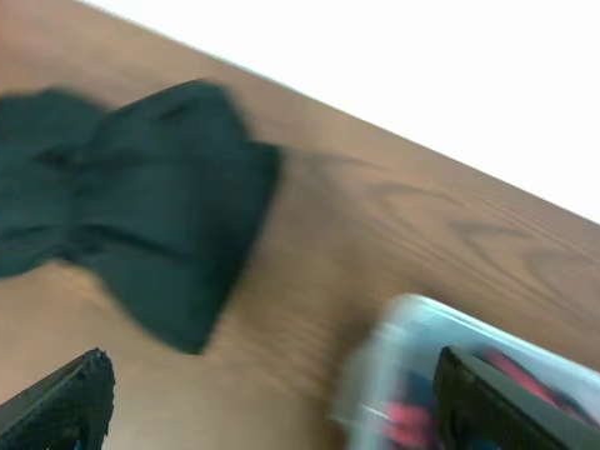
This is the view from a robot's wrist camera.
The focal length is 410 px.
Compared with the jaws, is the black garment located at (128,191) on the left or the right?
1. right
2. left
2. left
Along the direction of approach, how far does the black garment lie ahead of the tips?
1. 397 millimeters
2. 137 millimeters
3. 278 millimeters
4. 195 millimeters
3. 278 millimeters
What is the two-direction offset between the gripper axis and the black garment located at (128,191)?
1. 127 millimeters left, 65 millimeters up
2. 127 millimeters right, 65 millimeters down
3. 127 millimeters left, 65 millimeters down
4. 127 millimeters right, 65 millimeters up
3. 127 millimeters left, 65 millimeters down
